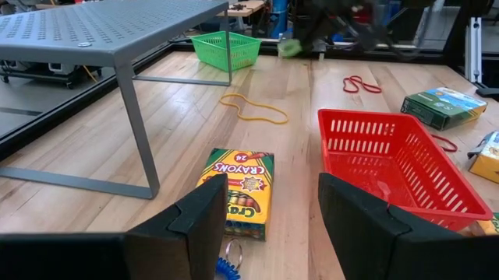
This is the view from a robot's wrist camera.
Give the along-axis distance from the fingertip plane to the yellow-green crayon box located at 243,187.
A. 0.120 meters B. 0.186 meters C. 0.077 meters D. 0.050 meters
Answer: A.
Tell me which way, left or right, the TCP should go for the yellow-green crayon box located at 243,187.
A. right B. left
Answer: B.
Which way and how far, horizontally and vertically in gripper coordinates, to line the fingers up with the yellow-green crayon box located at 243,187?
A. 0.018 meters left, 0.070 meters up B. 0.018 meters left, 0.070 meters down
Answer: B.
